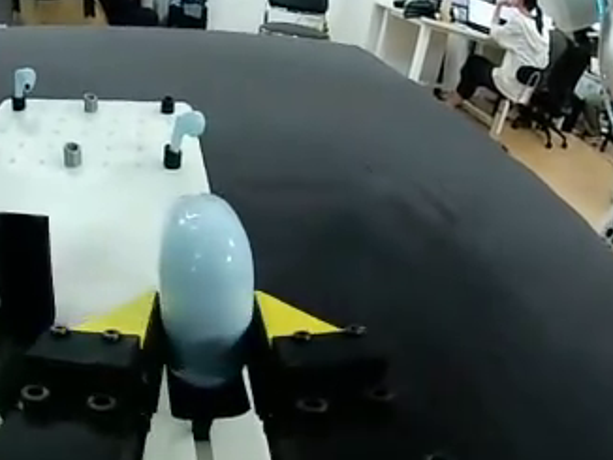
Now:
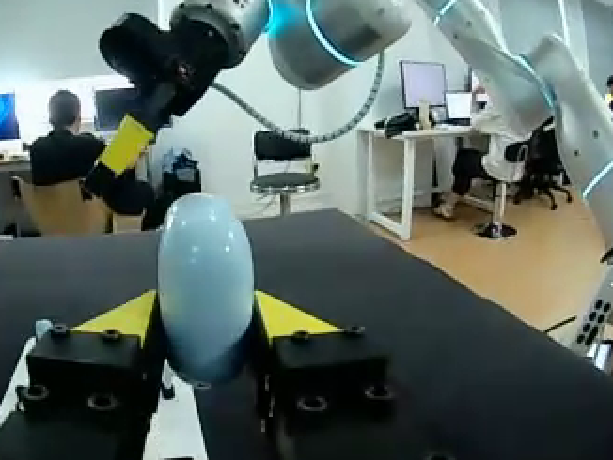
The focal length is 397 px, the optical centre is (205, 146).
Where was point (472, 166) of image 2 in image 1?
[482, 74]
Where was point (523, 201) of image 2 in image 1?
[521, 129]
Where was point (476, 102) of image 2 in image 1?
[499, 15]
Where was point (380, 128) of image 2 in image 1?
[399, 8]
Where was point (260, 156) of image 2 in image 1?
[273, 3]
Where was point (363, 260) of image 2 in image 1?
[391, 91]
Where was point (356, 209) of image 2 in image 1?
hidden
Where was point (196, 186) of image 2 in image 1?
[202, 24]
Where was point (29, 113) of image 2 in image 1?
out of view
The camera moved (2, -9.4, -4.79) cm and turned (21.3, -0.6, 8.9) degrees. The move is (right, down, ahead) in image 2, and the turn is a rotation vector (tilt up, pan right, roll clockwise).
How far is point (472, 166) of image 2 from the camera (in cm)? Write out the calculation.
In image 1: (482, 74)
Lens distortion: too large to triangulate
Depth ≈ 222.8 cm
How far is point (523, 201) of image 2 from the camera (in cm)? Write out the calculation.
In image 1: (521, 129)
Lens distortion: too large to triangulate
Depth ≈ 255.5 cm
